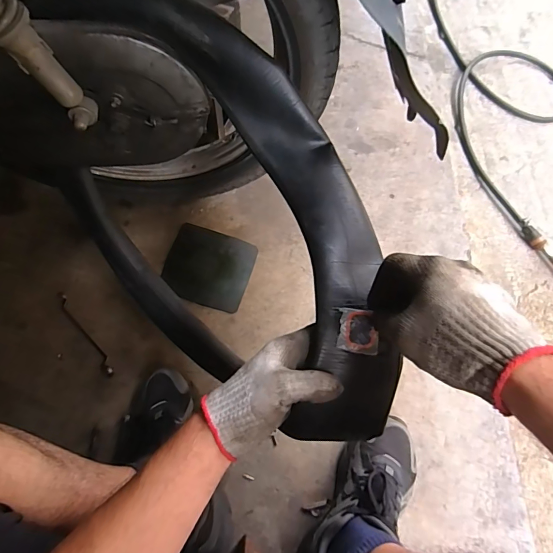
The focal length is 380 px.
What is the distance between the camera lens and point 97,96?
43.0 centimetres

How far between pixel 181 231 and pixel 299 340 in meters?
0.492

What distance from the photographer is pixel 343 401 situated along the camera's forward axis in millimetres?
367

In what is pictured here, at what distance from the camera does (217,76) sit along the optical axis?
40.5 centimetres

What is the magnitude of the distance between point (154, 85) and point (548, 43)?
128.6 centimetres

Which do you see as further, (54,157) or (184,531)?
(54,157)

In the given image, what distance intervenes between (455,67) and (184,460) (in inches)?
45.84

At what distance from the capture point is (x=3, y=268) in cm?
74.4

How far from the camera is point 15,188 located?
773 mm

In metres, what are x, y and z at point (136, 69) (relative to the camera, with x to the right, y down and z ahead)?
(-0.159, -0.235, 0.414)

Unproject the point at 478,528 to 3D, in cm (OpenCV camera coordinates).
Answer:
(31.5, 39.5, 63.0)

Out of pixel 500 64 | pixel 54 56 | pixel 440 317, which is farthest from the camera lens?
pixel 500 64

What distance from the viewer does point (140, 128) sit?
488 millimetres

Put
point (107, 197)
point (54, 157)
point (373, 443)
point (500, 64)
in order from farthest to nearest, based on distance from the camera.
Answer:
1. point (500, 64)
2. point (107, 197)
3. point (373, 443)
4. point (54, 157)

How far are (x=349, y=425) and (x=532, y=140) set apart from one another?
970mm

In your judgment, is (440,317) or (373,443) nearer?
(440,317)

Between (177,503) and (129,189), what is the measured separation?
1.943 feet

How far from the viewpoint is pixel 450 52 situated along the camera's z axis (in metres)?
1.060

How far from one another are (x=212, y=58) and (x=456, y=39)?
99.5 cm

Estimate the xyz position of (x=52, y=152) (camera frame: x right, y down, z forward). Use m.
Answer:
(-0.327, -0.181, 0.529)

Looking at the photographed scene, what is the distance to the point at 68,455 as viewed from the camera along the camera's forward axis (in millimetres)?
414

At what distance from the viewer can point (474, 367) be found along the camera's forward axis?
9.50 inches

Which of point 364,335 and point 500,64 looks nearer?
point 364,335
